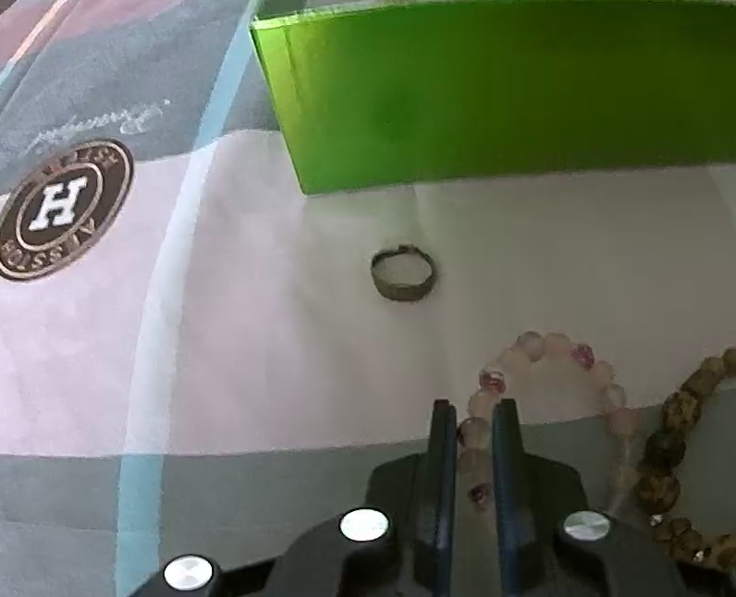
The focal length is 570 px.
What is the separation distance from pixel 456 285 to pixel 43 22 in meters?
0.417

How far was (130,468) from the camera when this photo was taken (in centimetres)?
15.8

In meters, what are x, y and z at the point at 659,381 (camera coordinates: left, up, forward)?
(-0.083, -0.025, 0.147)

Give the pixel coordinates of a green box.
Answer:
[600,102]

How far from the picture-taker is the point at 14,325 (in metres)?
0.198

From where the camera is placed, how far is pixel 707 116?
0.167m

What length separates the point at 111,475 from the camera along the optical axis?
0.518 feet

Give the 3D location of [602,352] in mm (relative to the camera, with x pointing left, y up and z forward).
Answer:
(-68, -16, 155)

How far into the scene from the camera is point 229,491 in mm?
150

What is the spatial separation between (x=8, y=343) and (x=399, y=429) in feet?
0.522

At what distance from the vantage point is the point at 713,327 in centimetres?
15.2

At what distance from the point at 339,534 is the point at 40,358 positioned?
0.529 ft

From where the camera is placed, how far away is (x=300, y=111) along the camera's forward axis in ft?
0.567

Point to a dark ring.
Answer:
(403, 274)

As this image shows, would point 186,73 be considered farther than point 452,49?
Yes

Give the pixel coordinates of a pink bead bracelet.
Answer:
(554, 360)

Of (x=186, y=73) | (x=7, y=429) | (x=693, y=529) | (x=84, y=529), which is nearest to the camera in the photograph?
(x=693, y=529)

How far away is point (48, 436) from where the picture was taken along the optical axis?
6.63 inches

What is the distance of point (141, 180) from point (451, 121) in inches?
5.39

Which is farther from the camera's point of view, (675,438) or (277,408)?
(277,408)
